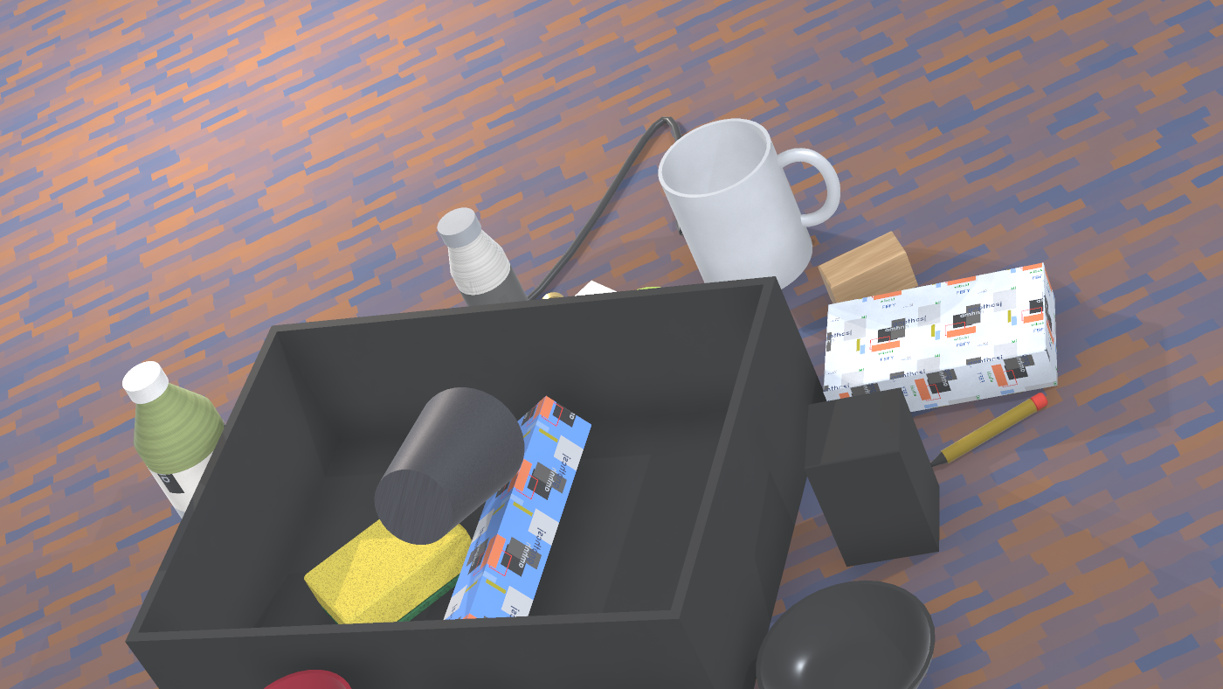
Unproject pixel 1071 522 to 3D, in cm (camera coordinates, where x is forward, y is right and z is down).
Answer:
(166.2, 29.6, 11.5)

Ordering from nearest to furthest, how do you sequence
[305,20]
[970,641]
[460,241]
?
[970,641]
[460,241]
[305,20]

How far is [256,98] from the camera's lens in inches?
94.24

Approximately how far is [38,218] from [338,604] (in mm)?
737

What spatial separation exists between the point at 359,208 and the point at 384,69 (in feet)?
0.656

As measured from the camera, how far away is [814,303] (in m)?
1.906

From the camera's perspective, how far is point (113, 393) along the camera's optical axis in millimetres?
2134

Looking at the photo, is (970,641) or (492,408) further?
(492,408)

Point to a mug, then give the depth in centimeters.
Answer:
[745, 211], 188.1 centimeters

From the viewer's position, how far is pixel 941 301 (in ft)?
5.923

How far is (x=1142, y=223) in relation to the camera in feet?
6.051

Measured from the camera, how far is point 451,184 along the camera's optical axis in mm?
2182

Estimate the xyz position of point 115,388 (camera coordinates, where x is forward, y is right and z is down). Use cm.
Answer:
(213.8, -41.1, 3.7)

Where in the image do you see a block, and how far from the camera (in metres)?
[868,270], 1.858 metres

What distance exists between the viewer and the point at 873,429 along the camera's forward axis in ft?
5.396

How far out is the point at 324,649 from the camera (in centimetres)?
166.5

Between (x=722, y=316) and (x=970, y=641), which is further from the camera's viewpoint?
(x=722, y=316)

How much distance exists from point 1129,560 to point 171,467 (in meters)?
0.685

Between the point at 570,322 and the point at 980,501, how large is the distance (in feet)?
1.053
